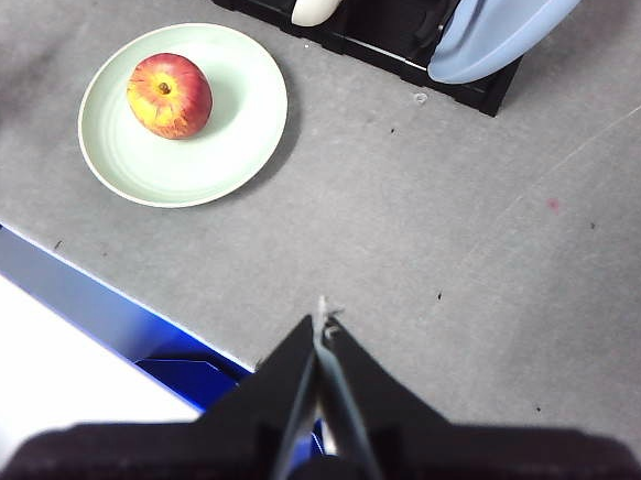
lens-to-plate near (x=235, y=123) distance (centimeters): 49
range to the apple near (x=169, y=95) (centimeters): 43
the point at (x=503, y=78) rearward offset from the point at (x=395, y=471) (centimeters): 37
est. distance the apple near (x=169, y=95) to the plate near (x=235, y=123) (centimeters): 7
the point at (x=382, y=237) → the point at (x=395, y=471) length (centimeters): 39
depth offset the point at (x=408, y=137) relative to the point at (x=518, y=359) (centimeters): 7
true distance the point at (x=39, y=384) to the point at (x=408, y=137) (centimeters): 39
the point at (x=382, y=237) camera range (centimeters): 44
